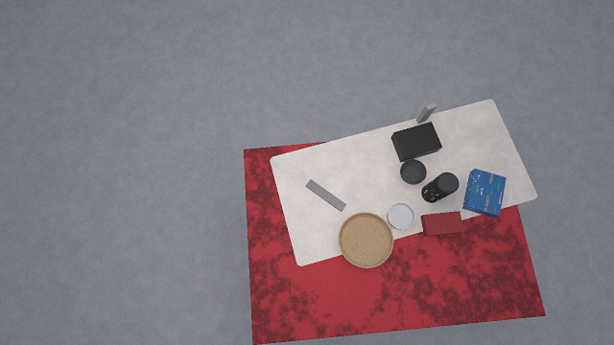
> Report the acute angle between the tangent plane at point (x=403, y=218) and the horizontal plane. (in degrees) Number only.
0
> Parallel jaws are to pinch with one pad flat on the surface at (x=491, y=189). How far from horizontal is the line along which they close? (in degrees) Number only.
90
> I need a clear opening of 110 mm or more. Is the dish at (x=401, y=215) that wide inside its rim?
no
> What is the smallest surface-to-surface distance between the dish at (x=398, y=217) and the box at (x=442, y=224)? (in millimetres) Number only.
20
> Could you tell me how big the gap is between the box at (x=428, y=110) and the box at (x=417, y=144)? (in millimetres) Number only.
18
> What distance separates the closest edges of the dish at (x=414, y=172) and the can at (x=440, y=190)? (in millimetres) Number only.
14
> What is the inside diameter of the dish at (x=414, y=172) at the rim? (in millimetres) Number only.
68
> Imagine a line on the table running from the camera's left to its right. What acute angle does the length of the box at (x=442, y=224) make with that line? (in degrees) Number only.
6
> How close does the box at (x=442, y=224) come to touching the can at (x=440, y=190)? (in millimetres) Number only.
32
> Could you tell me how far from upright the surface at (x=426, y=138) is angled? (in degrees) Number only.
90
